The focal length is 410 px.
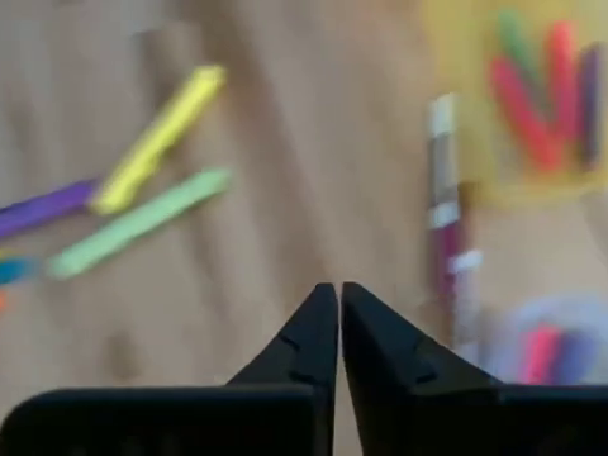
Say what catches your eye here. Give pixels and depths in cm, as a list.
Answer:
- yellow bin [466,151]: 27.8 cm

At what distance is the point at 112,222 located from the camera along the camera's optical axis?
28.1cm

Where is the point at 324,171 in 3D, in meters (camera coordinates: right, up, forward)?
(0.014, 0.039, 0.283)

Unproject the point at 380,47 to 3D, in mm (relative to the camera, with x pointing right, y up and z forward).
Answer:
(55, 130, 295)

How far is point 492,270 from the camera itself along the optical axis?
26.9 cm

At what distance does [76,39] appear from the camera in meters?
0.302

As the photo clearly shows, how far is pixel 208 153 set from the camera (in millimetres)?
286

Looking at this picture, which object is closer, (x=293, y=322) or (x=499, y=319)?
(x=293, y=322)

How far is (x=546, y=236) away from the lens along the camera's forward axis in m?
0.272

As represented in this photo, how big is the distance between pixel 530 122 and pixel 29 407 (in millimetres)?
316

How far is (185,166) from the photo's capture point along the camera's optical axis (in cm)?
28.6

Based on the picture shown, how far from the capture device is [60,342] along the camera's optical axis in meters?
0.269

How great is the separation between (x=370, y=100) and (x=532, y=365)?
204mm

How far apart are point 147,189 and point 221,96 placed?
83 mm

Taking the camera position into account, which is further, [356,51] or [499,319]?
[356,51]

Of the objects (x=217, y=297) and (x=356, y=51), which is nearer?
(x=217, y=297)

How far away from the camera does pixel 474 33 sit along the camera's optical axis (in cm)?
29.3

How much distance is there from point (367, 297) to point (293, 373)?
0.125 ft
